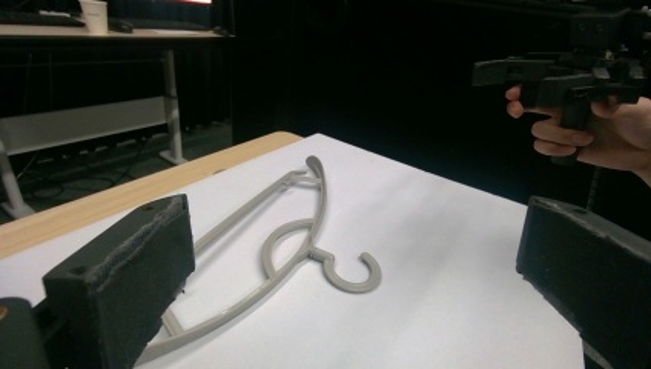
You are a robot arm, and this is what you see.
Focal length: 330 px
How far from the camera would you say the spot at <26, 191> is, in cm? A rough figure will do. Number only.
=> 155
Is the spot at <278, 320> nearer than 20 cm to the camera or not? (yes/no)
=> no
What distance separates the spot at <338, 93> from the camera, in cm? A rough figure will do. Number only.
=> 123
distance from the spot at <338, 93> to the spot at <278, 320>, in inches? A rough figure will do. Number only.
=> 41
